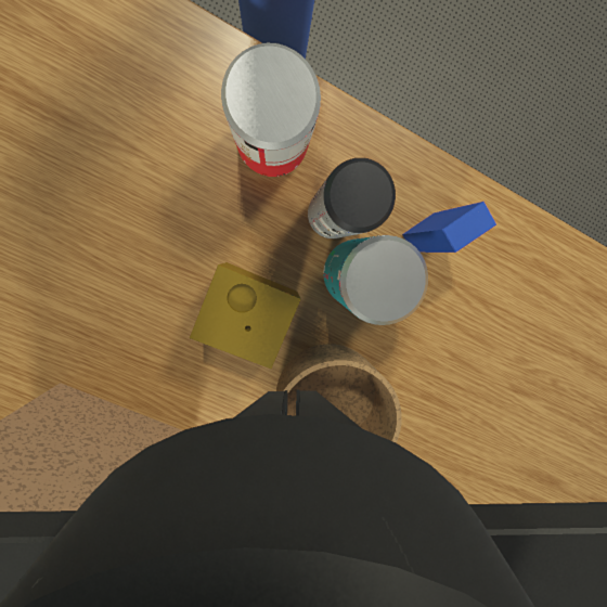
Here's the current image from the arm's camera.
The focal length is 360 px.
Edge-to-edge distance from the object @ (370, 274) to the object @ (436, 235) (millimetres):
29
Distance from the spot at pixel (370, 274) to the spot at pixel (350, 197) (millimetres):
65
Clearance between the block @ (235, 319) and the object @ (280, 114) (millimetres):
98
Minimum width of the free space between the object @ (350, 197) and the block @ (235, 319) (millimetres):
66
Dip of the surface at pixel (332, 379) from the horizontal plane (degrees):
0
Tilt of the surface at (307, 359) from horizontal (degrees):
88
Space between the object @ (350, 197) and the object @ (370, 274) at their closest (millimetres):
6
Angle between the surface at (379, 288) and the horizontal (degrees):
0
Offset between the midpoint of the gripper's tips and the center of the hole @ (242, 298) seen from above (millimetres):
37
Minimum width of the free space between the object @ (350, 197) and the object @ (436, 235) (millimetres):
55
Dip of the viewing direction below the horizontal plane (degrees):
80
